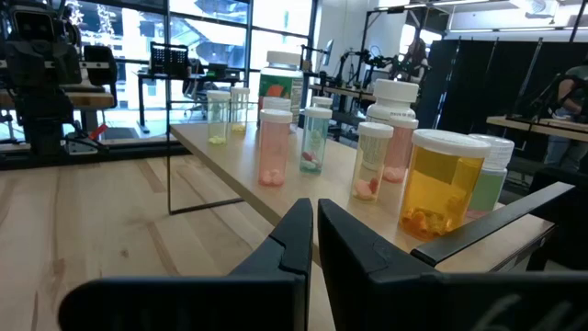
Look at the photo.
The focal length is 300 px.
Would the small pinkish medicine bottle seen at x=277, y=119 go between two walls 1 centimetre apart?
No.
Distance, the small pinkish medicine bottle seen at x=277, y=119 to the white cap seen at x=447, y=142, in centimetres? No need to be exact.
12 centimetres.
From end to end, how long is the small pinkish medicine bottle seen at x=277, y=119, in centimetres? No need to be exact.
6 centimetres.
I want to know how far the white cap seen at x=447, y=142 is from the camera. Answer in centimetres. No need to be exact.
17 centimetres.
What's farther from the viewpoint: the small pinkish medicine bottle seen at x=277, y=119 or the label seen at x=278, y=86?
The label.
